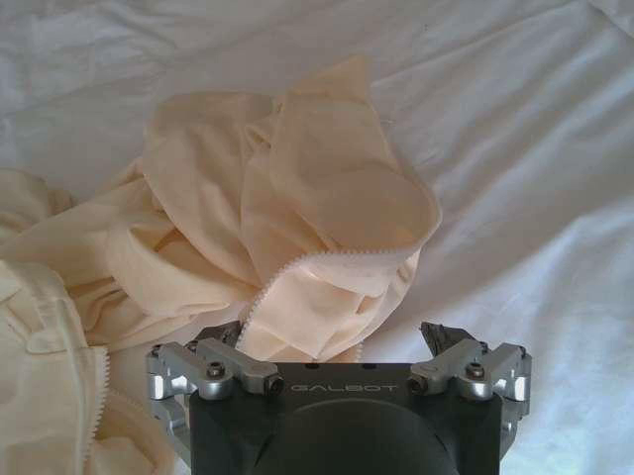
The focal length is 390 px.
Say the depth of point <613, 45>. approx. 35.5 centimetres
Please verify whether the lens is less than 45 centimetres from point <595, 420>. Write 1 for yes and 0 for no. 1
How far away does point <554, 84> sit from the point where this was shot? approx. 35.3 centimetres
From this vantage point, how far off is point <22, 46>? approx. 63.7 centimetres
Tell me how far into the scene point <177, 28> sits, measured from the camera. approx. 58.3 centimetres
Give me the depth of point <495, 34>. approx. 40.5 centimetres
